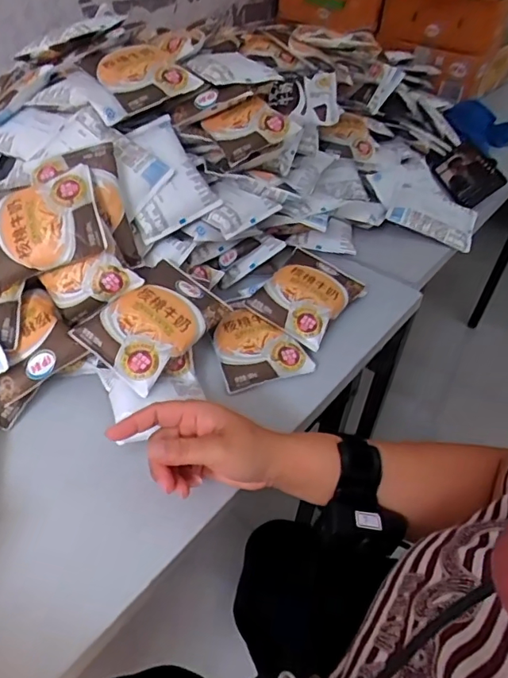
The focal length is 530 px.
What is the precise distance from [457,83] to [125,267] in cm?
97.7

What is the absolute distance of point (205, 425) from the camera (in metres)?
0.432

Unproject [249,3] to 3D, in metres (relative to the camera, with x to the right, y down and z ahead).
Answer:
(-0.011, -0.828, 1.299)

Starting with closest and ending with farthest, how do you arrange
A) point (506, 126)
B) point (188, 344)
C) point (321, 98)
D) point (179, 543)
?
point (179, 543) < point (188, 344) < point (321, 98) < point (506, 126)

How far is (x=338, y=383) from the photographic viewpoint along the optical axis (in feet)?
1.857

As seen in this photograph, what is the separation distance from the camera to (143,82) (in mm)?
598

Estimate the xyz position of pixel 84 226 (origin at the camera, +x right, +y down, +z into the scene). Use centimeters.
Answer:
(-16.7, -11.0, 51.7)

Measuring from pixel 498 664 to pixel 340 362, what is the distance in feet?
1.209

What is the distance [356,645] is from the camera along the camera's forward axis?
0.339 metres

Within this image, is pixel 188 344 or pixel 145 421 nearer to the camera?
pixel 145 421

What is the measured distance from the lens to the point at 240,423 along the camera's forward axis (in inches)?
17.37

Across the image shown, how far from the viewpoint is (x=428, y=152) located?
0.938 meters

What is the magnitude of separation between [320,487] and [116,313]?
25.7 cm

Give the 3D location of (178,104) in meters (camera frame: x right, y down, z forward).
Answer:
(-0.087, -0.271, 0.609)

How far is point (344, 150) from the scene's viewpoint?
31.60 inches

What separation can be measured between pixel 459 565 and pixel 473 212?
0.637 meters

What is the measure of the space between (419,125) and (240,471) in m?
0.802

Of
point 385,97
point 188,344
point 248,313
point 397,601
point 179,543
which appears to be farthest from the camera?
point 385,97

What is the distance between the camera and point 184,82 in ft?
1.995

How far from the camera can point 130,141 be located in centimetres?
58.6

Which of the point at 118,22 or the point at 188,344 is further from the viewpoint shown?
the point at 118,22

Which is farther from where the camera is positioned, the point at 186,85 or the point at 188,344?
the point at 186,85

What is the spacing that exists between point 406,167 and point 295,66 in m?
0.234
